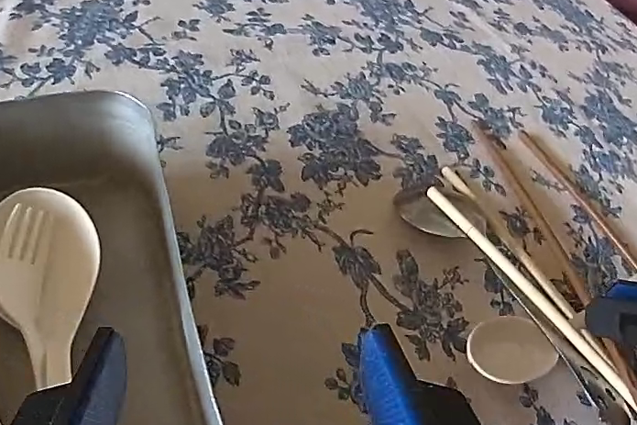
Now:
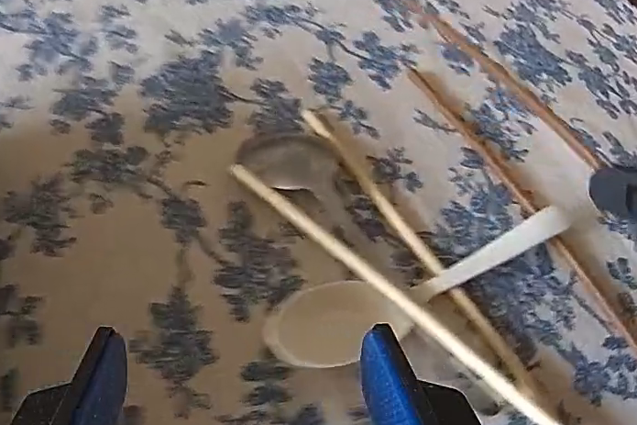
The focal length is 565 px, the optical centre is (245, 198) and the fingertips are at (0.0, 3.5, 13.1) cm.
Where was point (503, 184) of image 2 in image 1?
[607, 237]
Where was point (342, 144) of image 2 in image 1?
[478, 199]
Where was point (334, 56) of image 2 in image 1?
[454, 115]
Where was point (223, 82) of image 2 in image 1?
[365, 135]
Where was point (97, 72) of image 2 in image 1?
[241, 117]
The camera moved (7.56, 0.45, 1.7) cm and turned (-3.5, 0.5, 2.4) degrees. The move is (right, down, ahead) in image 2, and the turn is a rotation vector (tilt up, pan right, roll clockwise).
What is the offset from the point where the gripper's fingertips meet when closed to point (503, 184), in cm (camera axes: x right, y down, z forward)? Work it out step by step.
Same point in image 1: (607, 237)
Lens distortion: too large to triangulate
Depth by eye ≈ 25.9 cm
Right of the camera ≈ 12.8 cm
Down from the camera ≈ -0.7 cm
From the fingertips = (right, down, depth) − fingertips = (12.8, -0.7, 25.9) − (0.0, 3.5, 13.1) = (12.8, -4.2, 12.8) cm
Between the fingers? no
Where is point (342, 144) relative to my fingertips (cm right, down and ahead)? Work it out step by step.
Same point in image 1: (478, 199)
Lens distortion: too large to triangulate
Depth by eye ≈ 26.9 cm
Right of the camera = (x − centre x) × depth / focal length = (342 − 245) × 26.9 / 565 = 4.6 cm
Down from the camera = (y − centre y) × depth / focal length = (144 − 198) × 26.9 / 565 = -2.6 cm
From the fingertips = (right, down, depth) − fingertips = (4.6, -2.6, 26.9) − (0.0, 3.5, 13.1) = (4.6, -6.1, 13.8) cm
Between the fingers? no
